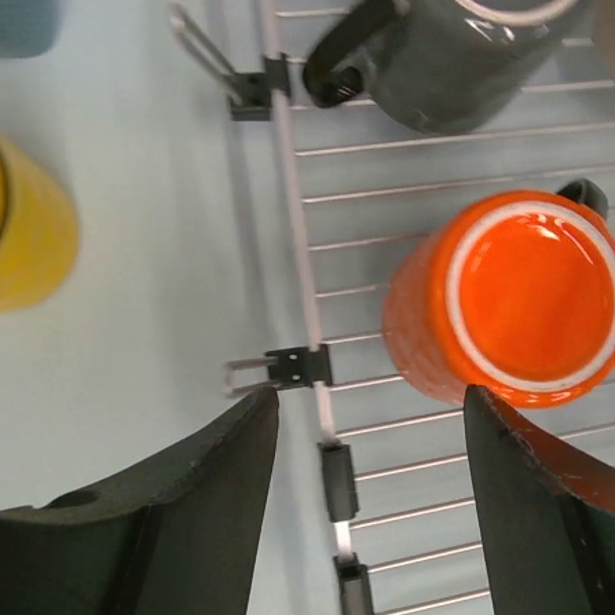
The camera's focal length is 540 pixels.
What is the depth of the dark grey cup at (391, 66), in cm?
22.3
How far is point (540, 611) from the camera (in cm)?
8.5
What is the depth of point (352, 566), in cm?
23.6
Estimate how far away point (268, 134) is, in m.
0.305
